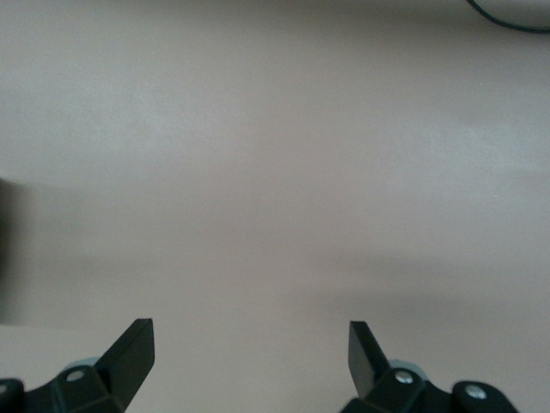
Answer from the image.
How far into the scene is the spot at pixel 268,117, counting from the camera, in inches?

Roughly 21.8 inches.

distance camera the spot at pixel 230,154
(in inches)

Roughly 22.0 inches.

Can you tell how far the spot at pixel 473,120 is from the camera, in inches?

Roughly 21.9 inches.

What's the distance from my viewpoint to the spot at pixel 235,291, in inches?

Roughly 22.9 inches.

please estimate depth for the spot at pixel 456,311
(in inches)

Roughly 23.2 inches.

